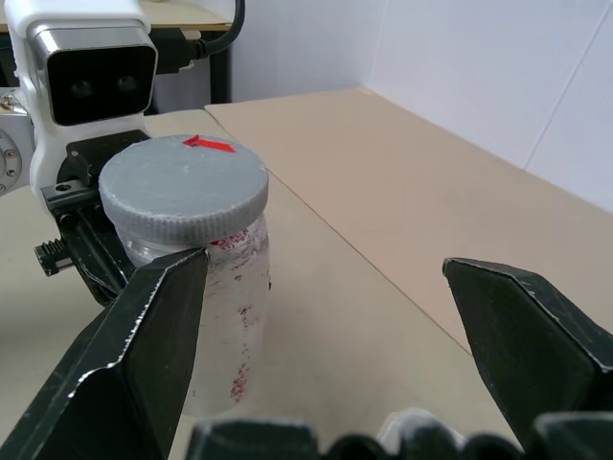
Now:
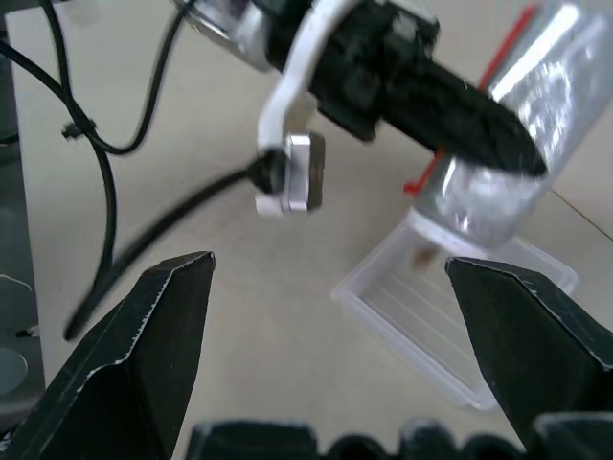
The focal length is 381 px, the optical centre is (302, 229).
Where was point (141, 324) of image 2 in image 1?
on the gripper
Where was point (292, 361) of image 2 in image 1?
out of view
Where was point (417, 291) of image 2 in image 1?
out of view
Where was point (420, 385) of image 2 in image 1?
out of view
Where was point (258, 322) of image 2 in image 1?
out of view
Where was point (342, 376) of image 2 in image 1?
out of view
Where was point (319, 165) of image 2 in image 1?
hidden
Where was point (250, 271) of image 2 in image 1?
out of view
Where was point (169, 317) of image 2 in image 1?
on the gripper
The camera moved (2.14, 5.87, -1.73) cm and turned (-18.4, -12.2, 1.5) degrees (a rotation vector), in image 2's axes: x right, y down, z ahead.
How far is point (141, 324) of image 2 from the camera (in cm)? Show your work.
In image 1: it moves with the camera, so can't triangulate
Estimated depth ≈ 6.2 cm
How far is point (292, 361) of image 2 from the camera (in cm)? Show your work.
In image 1: out of view, so can't triangulate
Estimated depth ≈ 24.4 cm
